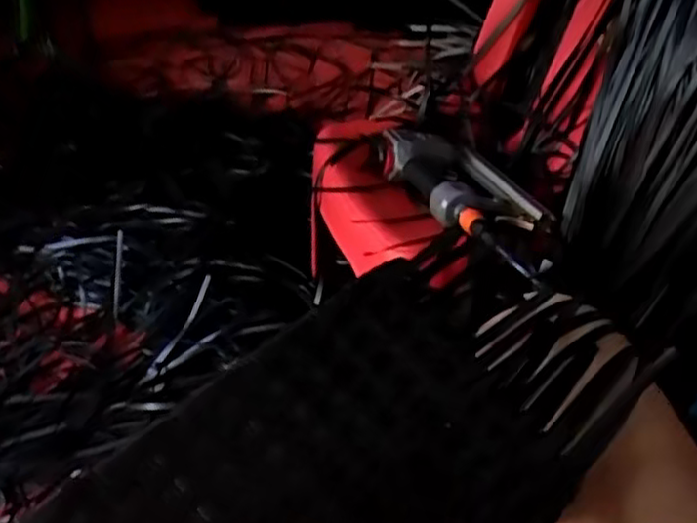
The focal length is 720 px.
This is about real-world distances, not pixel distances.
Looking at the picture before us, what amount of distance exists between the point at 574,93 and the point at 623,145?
0.544ft

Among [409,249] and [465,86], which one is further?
[465,86]

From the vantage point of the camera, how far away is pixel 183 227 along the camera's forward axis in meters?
1.357

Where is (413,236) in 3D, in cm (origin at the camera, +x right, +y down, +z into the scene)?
(7.9, -3.0, 87.9)

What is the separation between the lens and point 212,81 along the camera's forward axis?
192.0 cm

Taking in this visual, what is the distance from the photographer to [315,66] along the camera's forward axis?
1974 millimetres

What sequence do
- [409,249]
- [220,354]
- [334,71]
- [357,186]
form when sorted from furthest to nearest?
[334,71], [220,354], [357,186], [409,249]

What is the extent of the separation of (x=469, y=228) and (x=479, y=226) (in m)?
0.021

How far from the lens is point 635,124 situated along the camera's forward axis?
30.82 inches

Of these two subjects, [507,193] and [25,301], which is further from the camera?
[25,301]

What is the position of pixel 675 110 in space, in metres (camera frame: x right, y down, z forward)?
(0.341, -0.158, 0.748)

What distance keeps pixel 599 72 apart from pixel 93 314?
85.2 cm

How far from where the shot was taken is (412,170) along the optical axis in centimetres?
94.1

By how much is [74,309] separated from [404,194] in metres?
0.604

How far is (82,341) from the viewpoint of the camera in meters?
1.123

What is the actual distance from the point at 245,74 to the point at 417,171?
45.14 inches

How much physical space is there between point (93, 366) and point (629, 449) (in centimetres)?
83.1

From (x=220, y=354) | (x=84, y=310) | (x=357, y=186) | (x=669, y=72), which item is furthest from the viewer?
(x=84, y=310)

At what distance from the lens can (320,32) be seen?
2.171 meters

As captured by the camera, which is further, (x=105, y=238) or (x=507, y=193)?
(x=105, y=238)

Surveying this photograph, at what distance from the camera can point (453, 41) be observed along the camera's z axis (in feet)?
3.943

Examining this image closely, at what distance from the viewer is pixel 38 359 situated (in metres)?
1.085

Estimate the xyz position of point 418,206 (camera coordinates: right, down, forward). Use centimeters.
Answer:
(8.9, -7.1, 92.1)
